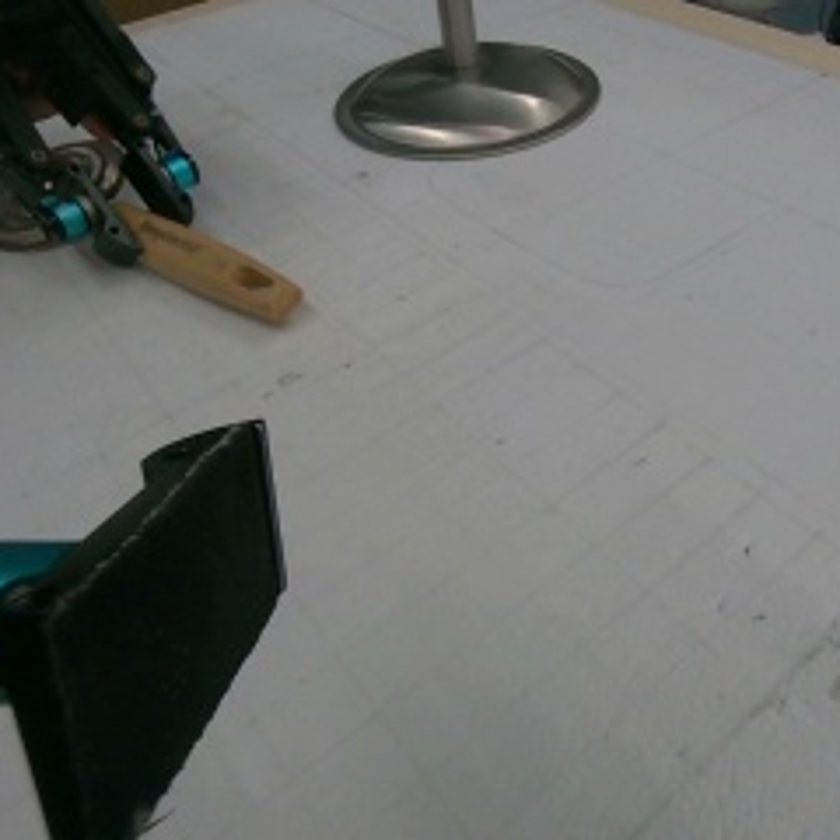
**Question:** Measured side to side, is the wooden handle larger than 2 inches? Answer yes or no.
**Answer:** no

